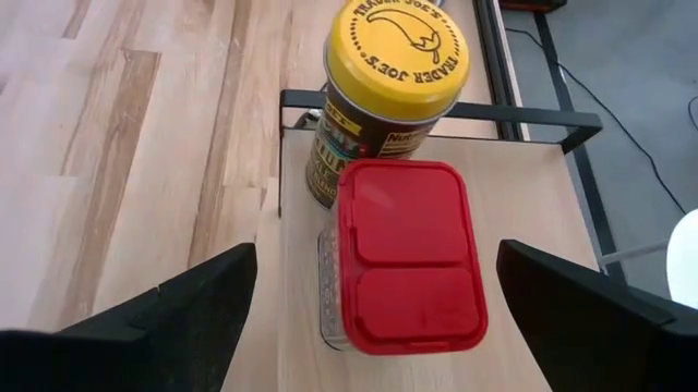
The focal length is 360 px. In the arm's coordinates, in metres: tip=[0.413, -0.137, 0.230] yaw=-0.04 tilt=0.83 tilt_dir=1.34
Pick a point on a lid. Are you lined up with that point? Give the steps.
Lid: at (412, 295)
Going straight down, the gripper lands at: (377, 262)
Offset right in the image: about 0.011 m
Offset up in the image: about -0.010 m
Image right, in the arm's axes = (cos(yaw), sin(yaw)) = (cos(-0.04), sin(-0.04)) = (0.999, -0.040)
Image up, in the arm's axes = (-sin(yaw), cos(yaw)) = (0.040, 0.999)
Move = offset right * image right + offset up * image up = 0.011 * (0.999, -0.040) + (-0.010) * (0.040, 0.999) = (0.011, -0.010) m
Target = tip + move = (0.413, -0.137) + (0.011, -0.010) = (0.424, -0.147) m
Length of the move = sqrt(0.011^2 + (-0.010)^2) = 0.015 m
Lined up (within 0.02 m)? 0.015 < 0.02, so yes
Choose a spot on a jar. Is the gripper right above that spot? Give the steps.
Jar: at (396, 48)
Going straight down, the gripper lands at: (377, 262)
Offset right in the image: about 0.000 m
Offset up in the image: about 0.061 m
Image right, in the arm's axes = (cos(yaw), sin(yaw)) = (cos(-0.04), sin(-0.04)) = (0.999, -0.040)
Image up, in the arm's axes = (-sin(yaw), cos(yaw)) = (0.040, 0.999)
Move = offset right * image right + offset up * image up = 0.000 * (0.999, -0.040) + 0.061 * (0.040, 0.999) = (0.002, 0.061) m
Target = tip + move = (0.413, -0.137) + (0.002, 0.061) = (0.415, -0.076) m
Length of the move = sqrt(0.002^2 + 0.061^2) = 0.061 m
Lined up (within 0.02 m)? 0.061 >= 0.02, so no
